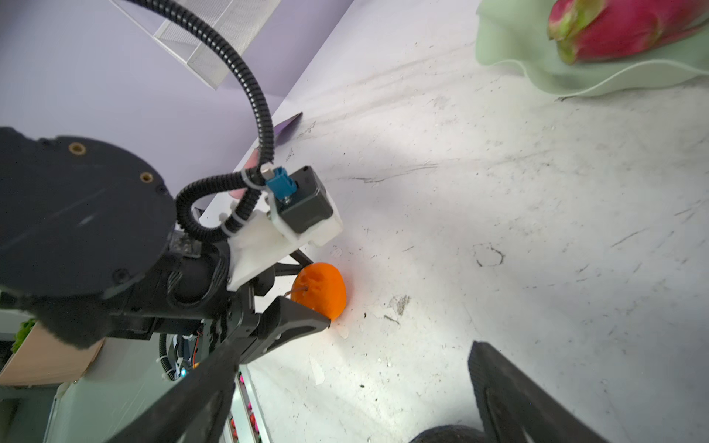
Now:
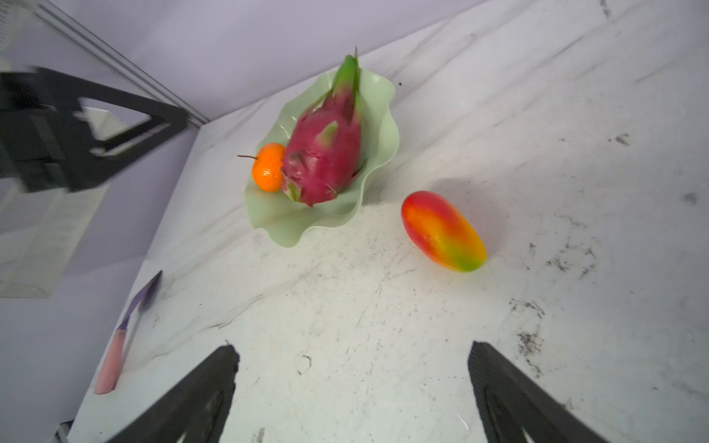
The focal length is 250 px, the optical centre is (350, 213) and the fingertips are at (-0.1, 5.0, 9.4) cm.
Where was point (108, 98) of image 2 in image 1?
out of view
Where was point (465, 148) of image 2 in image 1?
out of view
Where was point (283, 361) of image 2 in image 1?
[454, 243]
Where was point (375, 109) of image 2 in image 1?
out of view
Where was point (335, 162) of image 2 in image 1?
out of view
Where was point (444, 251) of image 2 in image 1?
out of view
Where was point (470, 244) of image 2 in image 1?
out of view
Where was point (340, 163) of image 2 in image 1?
out of view
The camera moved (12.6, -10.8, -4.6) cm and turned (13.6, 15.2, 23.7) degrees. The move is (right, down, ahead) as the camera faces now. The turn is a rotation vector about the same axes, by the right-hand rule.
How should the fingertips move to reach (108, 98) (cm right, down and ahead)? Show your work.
Same point in image 1: out of view, so can't triangulate
Depth by eye ~ 16.1 cm
Right of the camera ~ -15.7 cm
Down from the camera ~ -7.0 cm
From the fingertips = (right, down, depth) - fingertips = (-15.7, -7.0, 16.1) - (-0.1, 5.0, 9.4) = (-15.6, -12.0, 6.7) cm
Would the fingertips close on that exact spot? no
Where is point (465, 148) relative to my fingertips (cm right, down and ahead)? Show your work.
Same point in image 1: out of view, so can't triangulate
Depth by eye ~ 26.5 cm
Right of the camera ~ 12.2 cm
Down from the camera ~ -6.4 cm
From the fingertips = (right, down, depth) - fingertips = (12.2, -6.4, 26.5) - (-0.1, 5.0, 9.4) = (12.3, -11.4, 17.1) cm
Would the fingertips close on that exact spot? no
